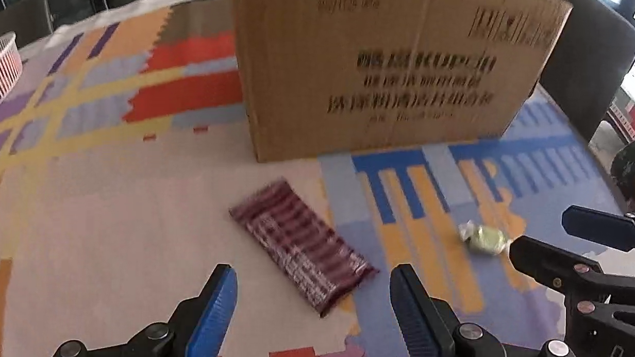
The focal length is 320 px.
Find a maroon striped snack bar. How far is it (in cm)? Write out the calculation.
Position in the image: (301, 243)
Edge pixels: (277, 263), (323, 222)
Span in pixels = √((323 - 277)² + (263 - 222)²) = 62 px
Real span ≈ 4.0 cm
Depth = focal length × real span / span in pixels = 320 × 4.0 / 62 = 20.6 cm
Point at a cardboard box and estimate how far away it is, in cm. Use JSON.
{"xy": [372, 38], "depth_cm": 16.1}
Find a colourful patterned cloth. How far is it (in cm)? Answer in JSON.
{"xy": [80, 215], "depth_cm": 21.1}
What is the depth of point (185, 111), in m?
0.279
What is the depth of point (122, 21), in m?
0.435
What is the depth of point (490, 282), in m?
0.187
